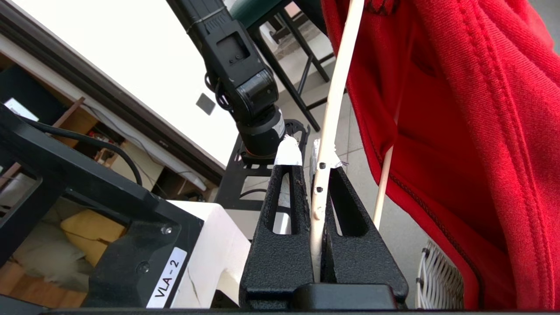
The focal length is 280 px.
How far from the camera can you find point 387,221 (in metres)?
0.83

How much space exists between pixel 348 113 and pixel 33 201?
1.23 metres

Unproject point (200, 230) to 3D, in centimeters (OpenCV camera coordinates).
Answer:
(-6.0, 5.5, 21.4)

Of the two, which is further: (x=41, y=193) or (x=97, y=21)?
(x=97, y=21)

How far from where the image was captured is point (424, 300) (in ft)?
1.15

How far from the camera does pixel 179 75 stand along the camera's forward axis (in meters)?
1.35

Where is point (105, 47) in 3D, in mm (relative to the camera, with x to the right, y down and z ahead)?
(-689, -435, 1109)

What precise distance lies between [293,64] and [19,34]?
112.7 cm

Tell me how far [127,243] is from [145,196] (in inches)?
1.58

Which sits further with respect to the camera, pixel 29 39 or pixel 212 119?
pixel 212 119

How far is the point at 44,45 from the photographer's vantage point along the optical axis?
39.66 inches

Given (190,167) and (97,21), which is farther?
(190,167)

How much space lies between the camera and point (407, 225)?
78.0 cm

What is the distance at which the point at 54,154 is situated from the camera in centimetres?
16.5

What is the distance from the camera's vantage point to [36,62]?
104.8 cm

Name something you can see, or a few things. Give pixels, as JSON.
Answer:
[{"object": "garment", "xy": [481, 131]}, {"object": "hanger", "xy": [336, 87]}]

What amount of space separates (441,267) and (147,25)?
1.38 meters

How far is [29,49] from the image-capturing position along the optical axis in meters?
1.01
